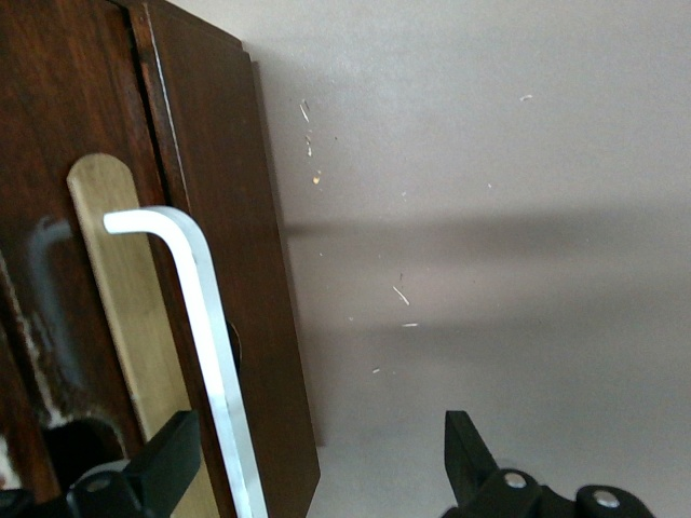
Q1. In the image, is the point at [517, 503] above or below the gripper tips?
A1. below

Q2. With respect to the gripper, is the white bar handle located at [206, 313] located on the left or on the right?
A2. left

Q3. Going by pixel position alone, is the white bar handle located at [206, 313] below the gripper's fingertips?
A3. no

